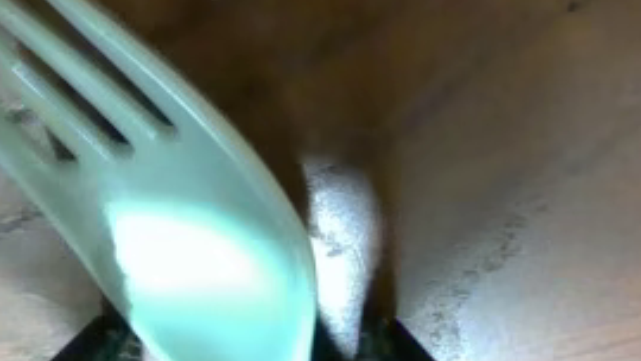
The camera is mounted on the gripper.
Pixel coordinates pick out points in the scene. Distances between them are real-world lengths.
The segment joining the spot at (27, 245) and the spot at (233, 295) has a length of 25 millimeters.
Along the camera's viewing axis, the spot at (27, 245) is 88 millimeters out.
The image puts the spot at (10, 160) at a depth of 82 millimeters.
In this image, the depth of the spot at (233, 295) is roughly 90 millimeters.
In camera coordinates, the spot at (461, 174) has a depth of 86 millimeters.
